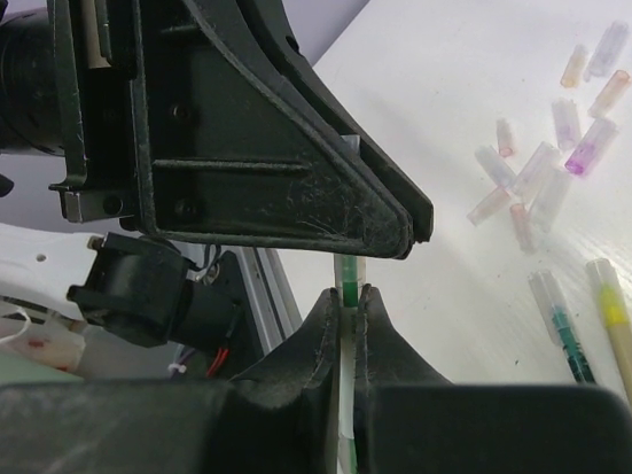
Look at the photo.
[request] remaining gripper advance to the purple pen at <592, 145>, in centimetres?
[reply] 15.9 centimetres
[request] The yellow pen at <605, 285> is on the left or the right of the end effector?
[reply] right
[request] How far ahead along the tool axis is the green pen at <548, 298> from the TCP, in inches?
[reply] 2.6 inches
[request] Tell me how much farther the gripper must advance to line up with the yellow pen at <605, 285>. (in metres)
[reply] 0.061 metres
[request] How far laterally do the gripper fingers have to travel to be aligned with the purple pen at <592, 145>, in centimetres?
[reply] right 15.5 centimetres
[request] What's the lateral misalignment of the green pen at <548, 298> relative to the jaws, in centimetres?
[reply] right 11.5 centimetres
